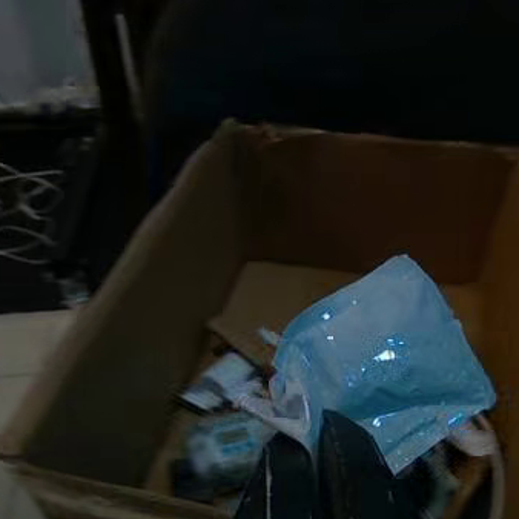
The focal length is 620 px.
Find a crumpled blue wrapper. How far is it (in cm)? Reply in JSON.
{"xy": [387, 361], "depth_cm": 12.6}
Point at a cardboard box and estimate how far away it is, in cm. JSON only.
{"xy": [125, 317], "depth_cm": 45.3}
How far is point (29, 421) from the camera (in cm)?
35.7
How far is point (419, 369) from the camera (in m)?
0.13
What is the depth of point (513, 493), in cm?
42.2
